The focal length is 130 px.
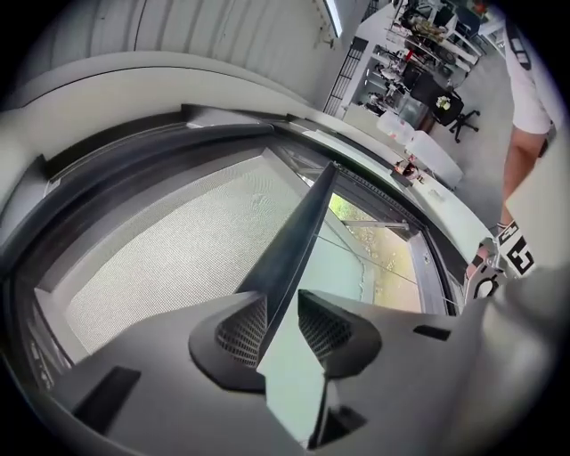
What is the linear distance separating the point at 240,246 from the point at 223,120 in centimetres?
67.3

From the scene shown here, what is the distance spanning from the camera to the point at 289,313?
30.4cm

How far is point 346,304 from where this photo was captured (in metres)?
0.08

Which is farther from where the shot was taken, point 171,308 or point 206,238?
point 206,238

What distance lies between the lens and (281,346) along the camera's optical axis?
25.4 cm

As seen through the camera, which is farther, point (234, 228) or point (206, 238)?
point (234, 228)

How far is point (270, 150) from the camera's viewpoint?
524mm

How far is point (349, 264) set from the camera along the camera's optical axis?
57.6cm

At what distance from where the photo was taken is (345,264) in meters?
0.55

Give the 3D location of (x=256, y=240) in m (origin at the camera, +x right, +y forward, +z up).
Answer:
(-0.075, 0.360, -0.040)

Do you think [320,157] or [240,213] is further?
[320,157]

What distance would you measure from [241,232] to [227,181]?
17.7 centimetres

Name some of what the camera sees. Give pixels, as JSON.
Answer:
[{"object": "person", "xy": [525, 99]}, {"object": "bar", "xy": [298, 241]}, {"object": "mesh fabric", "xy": [179, 259]}]

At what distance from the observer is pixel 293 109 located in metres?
1.91

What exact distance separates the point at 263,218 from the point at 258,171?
0.703 feet

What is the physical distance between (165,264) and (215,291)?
11.7 cm

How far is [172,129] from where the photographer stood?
59.0cm

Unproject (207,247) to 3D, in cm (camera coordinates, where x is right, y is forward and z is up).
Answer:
(-17.1, 27.9, -4.7)
